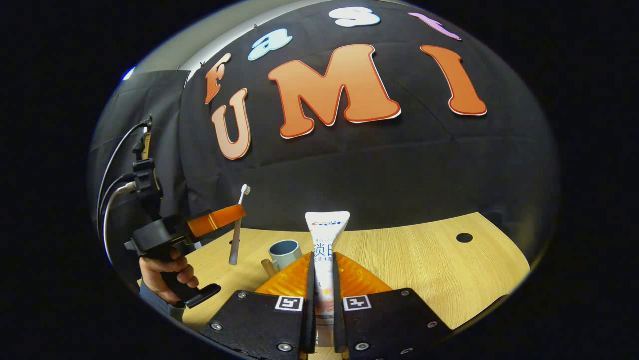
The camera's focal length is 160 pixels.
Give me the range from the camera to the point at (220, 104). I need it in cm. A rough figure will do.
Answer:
around 52 centimeters
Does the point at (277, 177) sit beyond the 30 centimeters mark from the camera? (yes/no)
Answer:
yes
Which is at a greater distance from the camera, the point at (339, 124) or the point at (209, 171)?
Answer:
the point at (209, 171)
